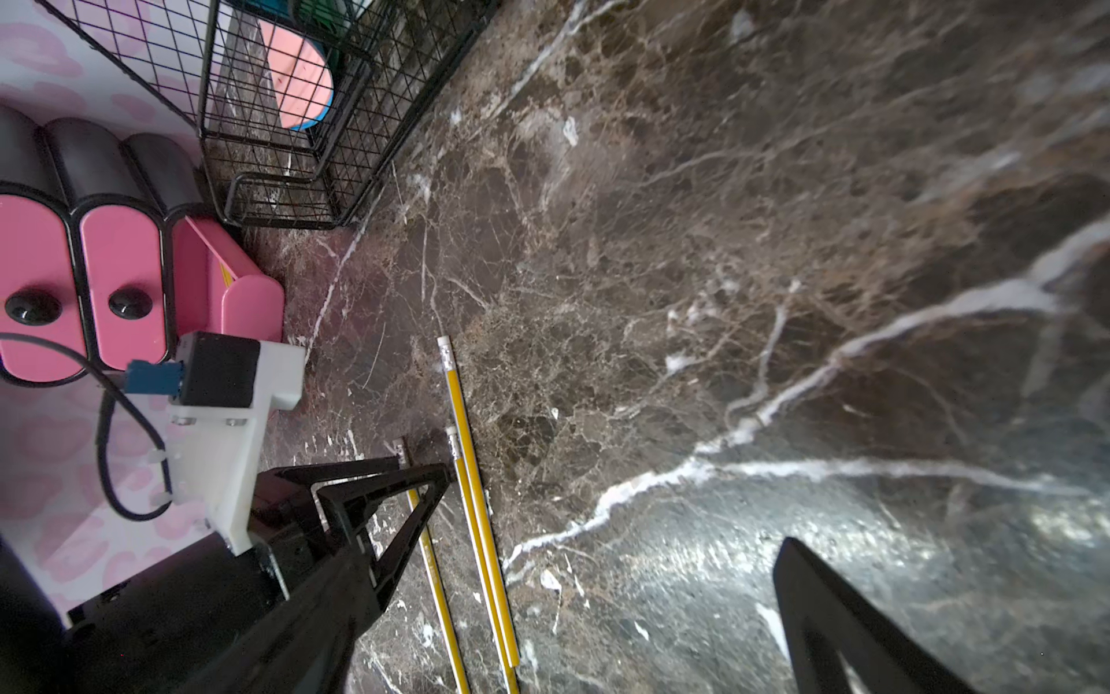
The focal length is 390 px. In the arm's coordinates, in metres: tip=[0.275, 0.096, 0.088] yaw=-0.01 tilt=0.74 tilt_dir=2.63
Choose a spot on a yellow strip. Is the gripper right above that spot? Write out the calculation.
Yellow strip: at (441, 608)
Going straight down, the gripper lands at: (687, 464)
Offset right in the image ≈ -0.173 m
Offset up in the image ≈ -0.152 m
Image right, in the arm's axes = (cos(yaw), sin(yaw)) = (cos(-0.01), sin(-0.01)) = (1.000, -0.010)
Image up, in the arm's axes = (-sin(yaw), cos(yaw)) = (0.010, 1.000)
Move = offset right × image right + offset up × image up = -0.173 × (1.000, -0.010) + (-0.152) × (0.010, 1.000) = (-0.175, -0.150) m
Goal = tip + move = (0.275, 0.096) + (-0.175, -0.150) = (0.100, -0.054) m
Distance to move = √((-0.175)² + (-0.150)²) = 0.230 m
Lined up (within 0.02 m)? 0.230 ≥ 0.02, so no
